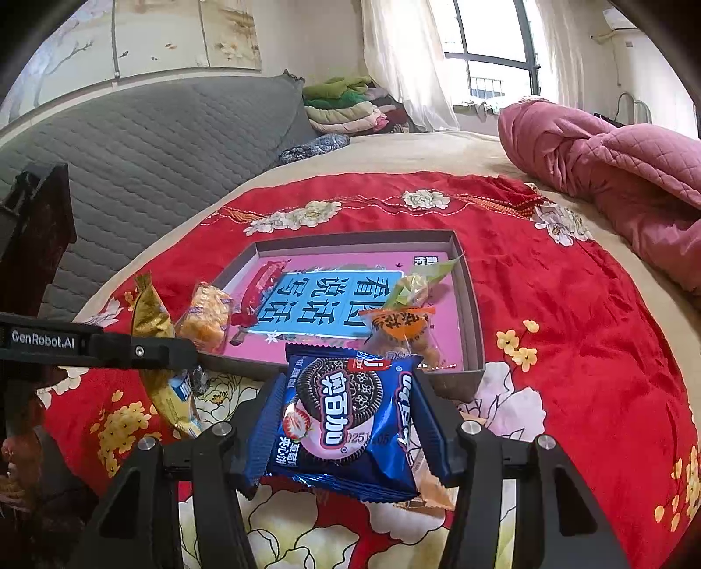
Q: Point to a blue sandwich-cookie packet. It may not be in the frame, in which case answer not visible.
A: <346, 416>
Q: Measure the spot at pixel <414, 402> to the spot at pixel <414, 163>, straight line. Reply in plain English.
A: The spot at pixel <414, 163> lies at a distance from the spot at pixel <414, 402> of about 82.5 centimetres.
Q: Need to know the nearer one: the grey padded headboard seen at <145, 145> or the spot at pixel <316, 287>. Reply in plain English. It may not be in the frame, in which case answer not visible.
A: The grey padded headboard seen at <145, 145> and the spot at pixel <316, 287> differ in depth, and the closer of them is the spot at pixel <316, 287>.
